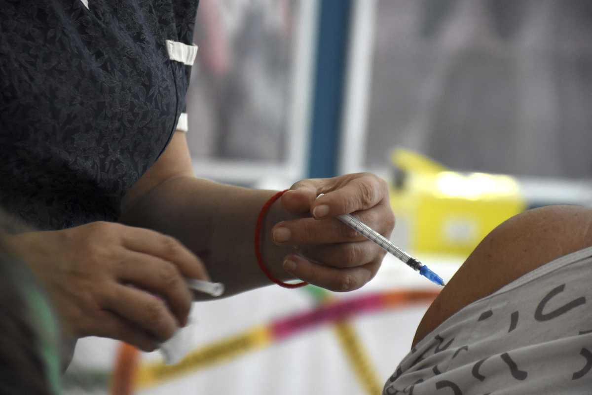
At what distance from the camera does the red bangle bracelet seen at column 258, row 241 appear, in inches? The red bangle bracelet seen at column 258, row 241 appears at a camera distance of 28.9 in.
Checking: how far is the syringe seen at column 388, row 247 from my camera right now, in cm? In camera coordinates, the syringe seen at column 388, row 247 has a depth of 69.3 cm.
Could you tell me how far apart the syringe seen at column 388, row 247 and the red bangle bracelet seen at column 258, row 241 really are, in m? Measured in 3D, the distance from the syringe seen at column 388, row 247 to the red bangle bracelet seen at column 258, row 241 is 0.099 m.
